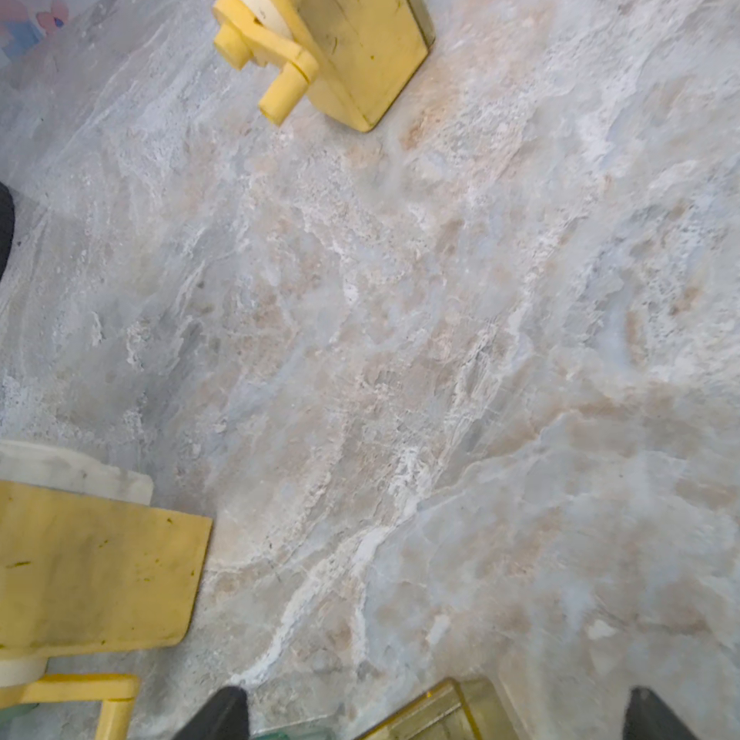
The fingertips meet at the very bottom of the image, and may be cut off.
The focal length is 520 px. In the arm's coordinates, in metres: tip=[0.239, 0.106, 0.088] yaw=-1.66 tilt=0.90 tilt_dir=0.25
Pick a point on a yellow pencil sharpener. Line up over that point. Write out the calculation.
Yellow pencil sharpener: at (329, 20)
Going straight down, the gripper lands at: (543, 681)
Offset right in the picture ≈ -0.061 m
Offset up in the picture ≈ 0.238 m
Picture right, in the arm's axes = (cos(yaw), sin(yaw)) = (cos(-1.66), sin(-1.66)) = (-0.089, -0.996)
Picture up, in the arm's axes = (-sin(yaw), cos(yaw)) = (0.996, -0.089)
Move = offset right × picture right + offset up × picture up = -0.061 × (-0.089, -0.996) + 0.238 × (0.996, -0.089) = (0.242, 0.040) m
New position = tip + move = (0.239, 0.106) + (0.242, 0.040) = (0.481, 0.146) m
Distance to move = √(0.242² + 0.040²) = 0.245 m
Lined up before moving (within 0.02 m)? 0.245 ≥ 0.02, so no
